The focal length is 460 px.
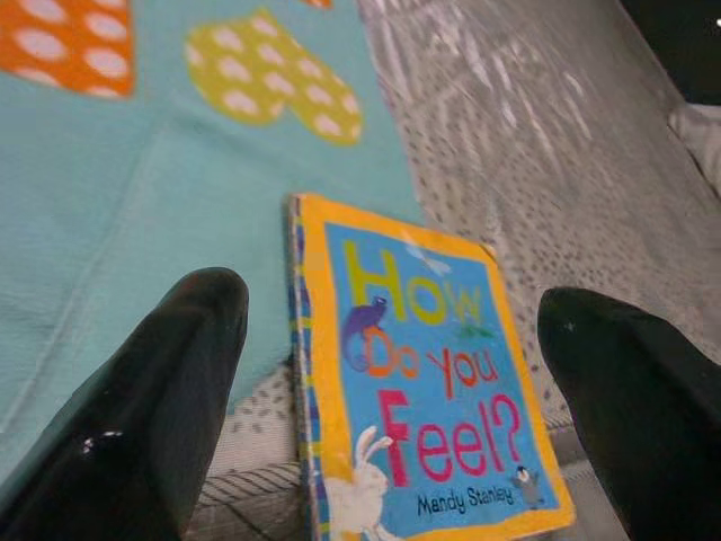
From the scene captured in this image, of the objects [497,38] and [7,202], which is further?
[497,38]

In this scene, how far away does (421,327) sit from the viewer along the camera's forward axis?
0.867 feet

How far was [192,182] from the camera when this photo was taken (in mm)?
228

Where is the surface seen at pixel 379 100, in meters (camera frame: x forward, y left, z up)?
(0.377, -0.011, 0.139)

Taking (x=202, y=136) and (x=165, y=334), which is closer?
(x=165, y=334)

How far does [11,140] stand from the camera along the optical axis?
194 millimetres

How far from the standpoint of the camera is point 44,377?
0.501ft

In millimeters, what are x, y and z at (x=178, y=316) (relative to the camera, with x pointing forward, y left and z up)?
(75, 31, -8)

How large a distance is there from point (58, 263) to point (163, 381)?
146 mm

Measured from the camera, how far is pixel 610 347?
0.252 ft

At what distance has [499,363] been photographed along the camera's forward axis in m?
0.29

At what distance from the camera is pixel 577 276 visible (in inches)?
16.80

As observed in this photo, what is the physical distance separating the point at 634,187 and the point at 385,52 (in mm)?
437

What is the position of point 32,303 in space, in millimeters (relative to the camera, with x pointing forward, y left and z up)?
(164, 120, -12)

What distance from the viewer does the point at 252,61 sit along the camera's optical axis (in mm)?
311

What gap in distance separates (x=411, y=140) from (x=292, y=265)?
0.19m

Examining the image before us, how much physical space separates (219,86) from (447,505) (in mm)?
266

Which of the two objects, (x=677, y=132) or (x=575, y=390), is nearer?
(x=575, y=390)

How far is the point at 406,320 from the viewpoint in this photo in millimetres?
260

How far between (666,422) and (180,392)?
6.9 centimetres

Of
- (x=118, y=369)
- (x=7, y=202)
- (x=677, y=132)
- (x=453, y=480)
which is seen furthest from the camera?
(x=677, y=132)

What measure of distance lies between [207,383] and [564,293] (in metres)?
0.07

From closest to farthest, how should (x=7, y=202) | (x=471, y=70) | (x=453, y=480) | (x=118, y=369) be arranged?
1. (x=118, y=369)
2. (x=7, y=202)
3. (x=453, y=480)
4. (x=471, y=70)
